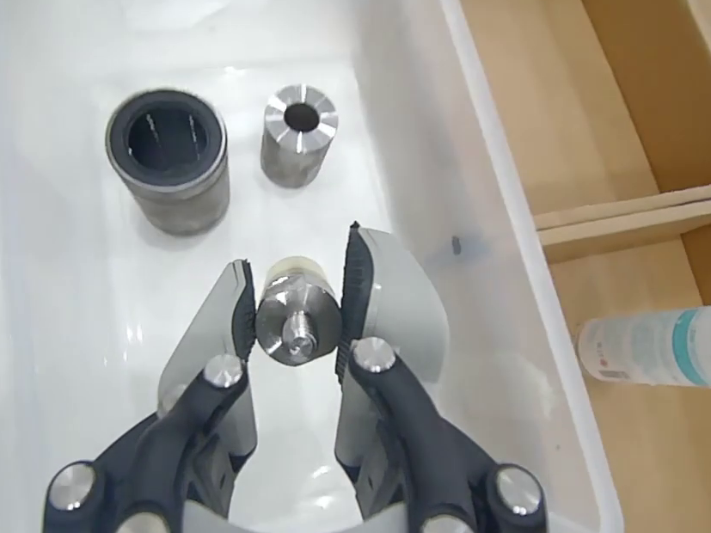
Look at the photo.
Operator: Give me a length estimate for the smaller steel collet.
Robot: close to 6 centimetres
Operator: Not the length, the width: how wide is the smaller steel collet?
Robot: Just about 4 centimetres.
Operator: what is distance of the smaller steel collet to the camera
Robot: I'd estimate 21 centimetres.
